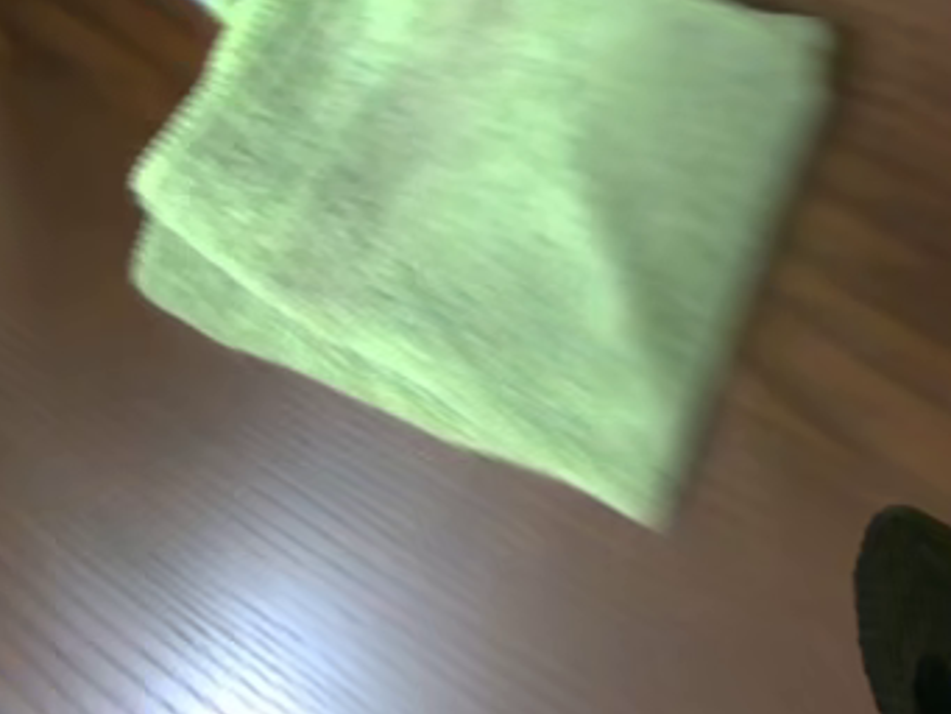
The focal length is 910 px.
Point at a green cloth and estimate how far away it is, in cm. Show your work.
Pixel: (472, 163)
Opposite edges: (210, 63), (753, 281)
Size in pixels = sqrt((753 - 210)^2 + (281 - 63)^2) = 585 px
True size: about 14.3 cm
Distance = focal length * true size / size in pixels = 910 * 14.3 / 585 = 22.2 cm
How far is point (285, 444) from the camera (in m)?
0.255
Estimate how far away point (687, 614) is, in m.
0.224
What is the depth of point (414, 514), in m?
0.244
